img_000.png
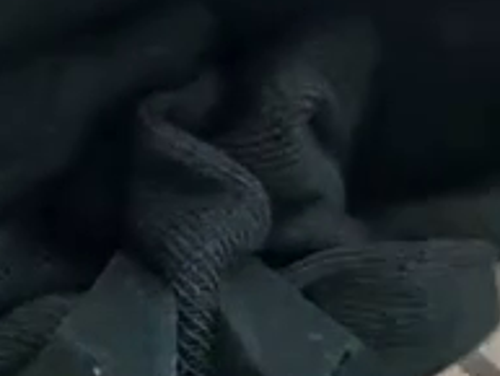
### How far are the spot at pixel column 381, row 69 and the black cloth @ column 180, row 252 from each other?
About 4.7 centimetres.

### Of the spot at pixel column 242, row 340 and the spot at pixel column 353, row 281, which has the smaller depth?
The spot at pixel column 242, row 340.

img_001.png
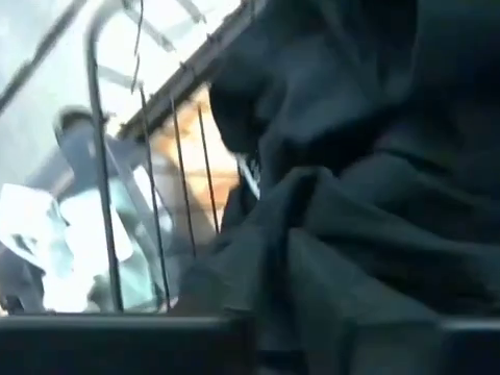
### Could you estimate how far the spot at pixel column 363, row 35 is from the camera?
About 12.1 centimetres.

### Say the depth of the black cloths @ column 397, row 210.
About 10.8 centimetres.

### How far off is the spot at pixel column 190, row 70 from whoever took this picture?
About 27.3 centimetres.

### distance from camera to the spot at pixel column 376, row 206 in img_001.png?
About 10.6 centimetres.

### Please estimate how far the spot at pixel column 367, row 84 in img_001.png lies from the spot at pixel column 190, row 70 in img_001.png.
About 18.9 centimetres.

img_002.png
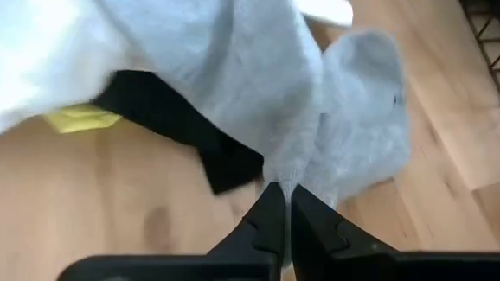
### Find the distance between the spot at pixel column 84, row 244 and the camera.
About 16.8 centimetres.

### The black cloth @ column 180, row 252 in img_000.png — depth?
About 9.4 centimetres.

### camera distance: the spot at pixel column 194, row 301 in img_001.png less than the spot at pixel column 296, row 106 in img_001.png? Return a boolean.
True

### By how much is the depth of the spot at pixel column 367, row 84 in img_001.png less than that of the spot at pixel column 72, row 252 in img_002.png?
4.8 centimetres.

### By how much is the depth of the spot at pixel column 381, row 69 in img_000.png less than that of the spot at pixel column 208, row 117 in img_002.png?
2.4 centimetres.

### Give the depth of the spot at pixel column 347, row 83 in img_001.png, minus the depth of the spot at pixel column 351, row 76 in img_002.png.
-3.8 centimetres.

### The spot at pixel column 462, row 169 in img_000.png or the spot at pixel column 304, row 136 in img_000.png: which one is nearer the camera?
The spot at pixel column 304, row 136 in img_000.png.

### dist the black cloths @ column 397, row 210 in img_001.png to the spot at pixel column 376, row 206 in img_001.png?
About 0.8 centimetres.

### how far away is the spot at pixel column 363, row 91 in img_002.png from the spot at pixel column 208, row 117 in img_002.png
About 9.0 centimetres.

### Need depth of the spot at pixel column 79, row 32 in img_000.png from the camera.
About 10.7 centimetres.

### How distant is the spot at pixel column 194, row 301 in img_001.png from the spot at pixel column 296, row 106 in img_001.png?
About 8.3 centimetres.

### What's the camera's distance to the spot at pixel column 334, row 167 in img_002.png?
About 14.3 centimetres.

